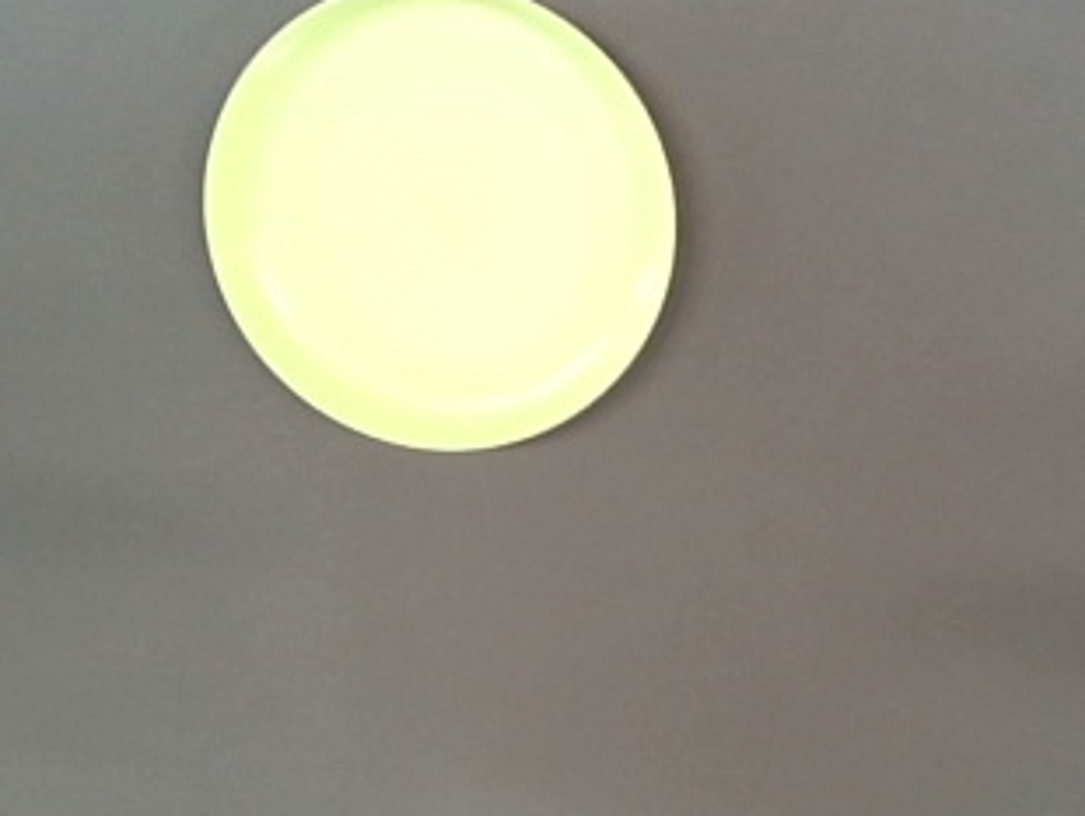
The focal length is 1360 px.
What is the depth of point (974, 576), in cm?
58.9
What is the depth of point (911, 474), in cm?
57.6
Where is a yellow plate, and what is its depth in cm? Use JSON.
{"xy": [435, 169], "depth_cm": 54.1}
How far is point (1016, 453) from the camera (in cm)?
57.3
